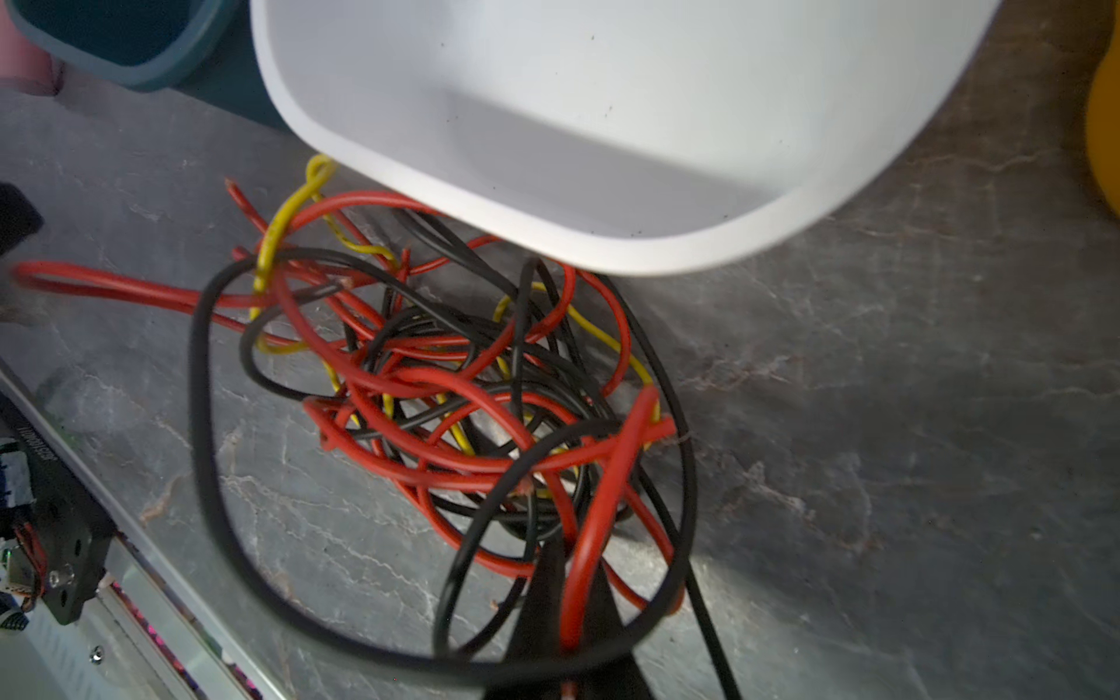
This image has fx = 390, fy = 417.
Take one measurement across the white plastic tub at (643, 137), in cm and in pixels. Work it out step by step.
Real size: about 12.6 cm
Opposite edges: (300, 137), (913, 137)
Size in pixels = 913 - 300 = 613 px
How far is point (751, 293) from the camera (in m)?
0.12
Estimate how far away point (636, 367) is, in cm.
13.4
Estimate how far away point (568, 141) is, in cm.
14.2
